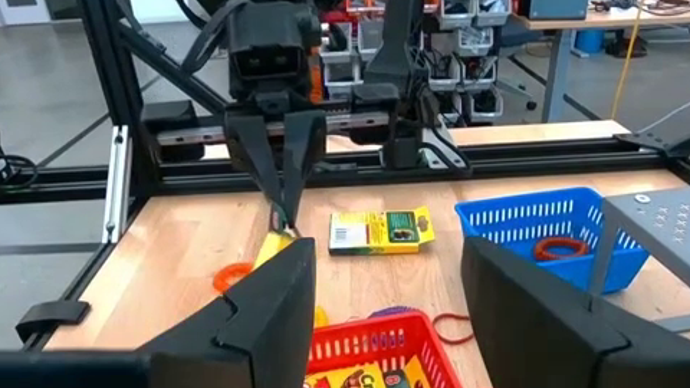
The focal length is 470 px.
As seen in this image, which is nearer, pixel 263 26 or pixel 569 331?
pixel 569 331

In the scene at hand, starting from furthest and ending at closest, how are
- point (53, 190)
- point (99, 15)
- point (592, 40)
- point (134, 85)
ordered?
1. point (592, 40)
2. point (53, 190)
3. point (134, 85)
4. point (99, 15)

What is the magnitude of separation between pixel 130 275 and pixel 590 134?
2.221 feet

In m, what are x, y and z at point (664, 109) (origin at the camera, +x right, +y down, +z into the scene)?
(1.950, -0.513, 2.802)

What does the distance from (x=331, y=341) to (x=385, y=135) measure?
165 mm

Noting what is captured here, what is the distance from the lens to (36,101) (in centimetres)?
355.9

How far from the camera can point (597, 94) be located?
121.60 inches

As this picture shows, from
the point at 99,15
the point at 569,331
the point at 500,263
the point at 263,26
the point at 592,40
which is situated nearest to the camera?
the point at 569,331

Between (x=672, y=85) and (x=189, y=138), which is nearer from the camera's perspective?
(x=189, y=138)

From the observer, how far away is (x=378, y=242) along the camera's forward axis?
51.3cm

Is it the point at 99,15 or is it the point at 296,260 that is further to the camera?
the point at 99,15

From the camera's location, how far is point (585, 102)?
117.07 inches

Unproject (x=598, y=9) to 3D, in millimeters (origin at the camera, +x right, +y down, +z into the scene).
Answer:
(1130, -822, 2029)

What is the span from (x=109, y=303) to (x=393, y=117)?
33.5 cm

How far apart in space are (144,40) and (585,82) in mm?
3440

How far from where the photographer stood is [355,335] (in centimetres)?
35.0

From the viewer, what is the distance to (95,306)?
46.1cm

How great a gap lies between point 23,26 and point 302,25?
257.02 inches

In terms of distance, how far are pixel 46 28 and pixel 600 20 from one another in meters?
5.741

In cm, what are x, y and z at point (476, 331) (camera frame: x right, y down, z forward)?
(2.7, 2.9, 9.8)

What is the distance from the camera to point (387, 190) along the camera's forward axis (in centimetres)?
63.0

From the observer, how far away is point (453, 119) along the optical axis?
228.7 cm

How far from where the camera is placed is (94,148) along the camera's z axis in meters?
2.784
